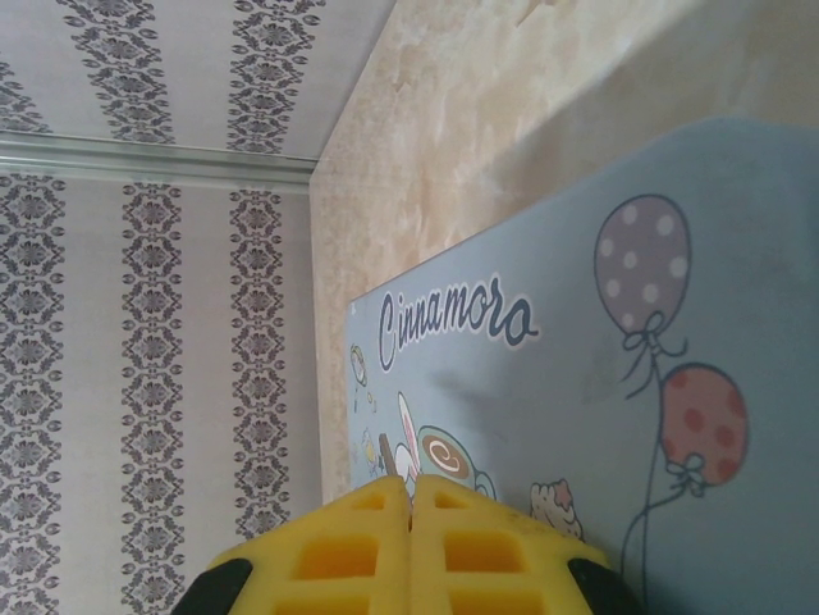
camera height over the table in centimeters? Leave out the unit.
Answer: 12.4
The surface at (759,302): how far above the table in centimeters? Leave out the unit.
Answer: 7.1
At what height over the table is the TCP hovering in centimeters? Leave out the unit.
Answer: 9.0
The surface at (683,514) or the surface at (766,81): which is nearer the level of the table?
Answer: surface at (766,81)
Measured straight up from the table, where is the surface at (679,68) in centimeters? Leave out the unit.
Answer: 0.0
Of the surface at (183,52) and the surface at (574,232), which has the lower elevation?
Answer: surface at (574,232)
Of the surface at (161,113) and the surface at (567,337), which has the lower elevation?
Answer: surface at (567,337)
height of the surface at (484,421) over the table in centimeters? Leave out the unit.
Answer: 7.4
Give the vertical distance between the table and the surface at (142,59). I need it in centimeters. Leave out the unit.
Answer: 18.5
